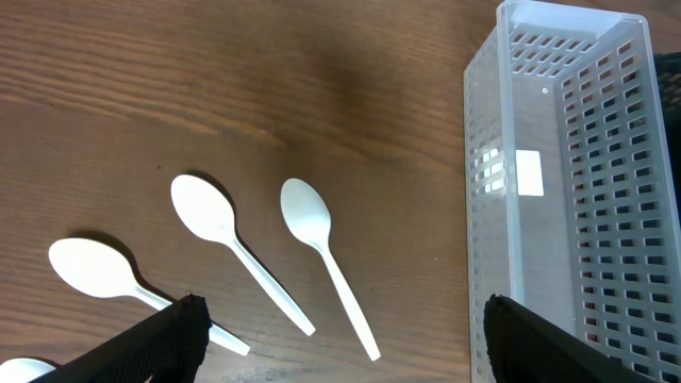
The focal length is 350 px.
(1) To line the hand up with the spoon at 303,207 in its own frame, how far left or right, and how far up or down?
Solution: 3 centimeters to the left and 7 centimeters down.
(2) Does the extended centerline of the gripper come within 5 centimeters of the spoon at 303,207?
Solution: No.
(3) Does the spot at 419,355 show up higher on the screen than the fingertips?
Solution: No.
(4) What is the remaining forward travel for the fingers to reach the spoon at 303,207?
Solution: 19 centimeters.
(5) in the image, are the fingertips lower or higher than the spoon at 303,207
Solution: Lower.
